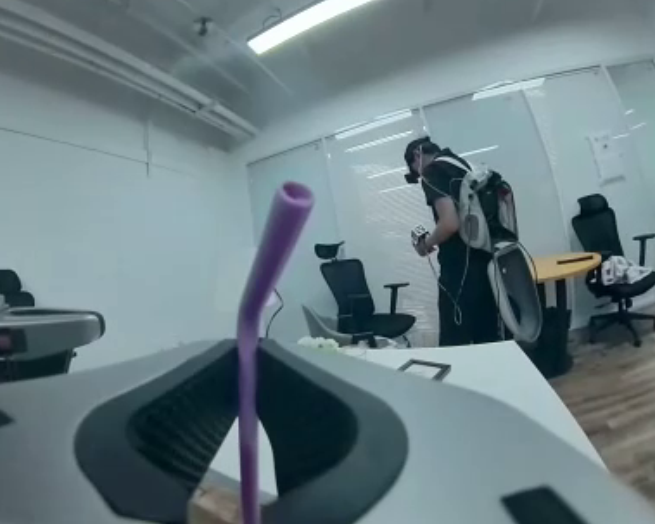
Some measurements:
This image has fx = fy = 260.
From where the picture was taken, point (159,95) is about 1.75m away.
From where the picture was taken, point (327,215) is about 2.82m away.
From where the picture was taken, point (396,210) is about 2.60m away.
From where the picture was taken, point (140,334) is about 1.86m away.
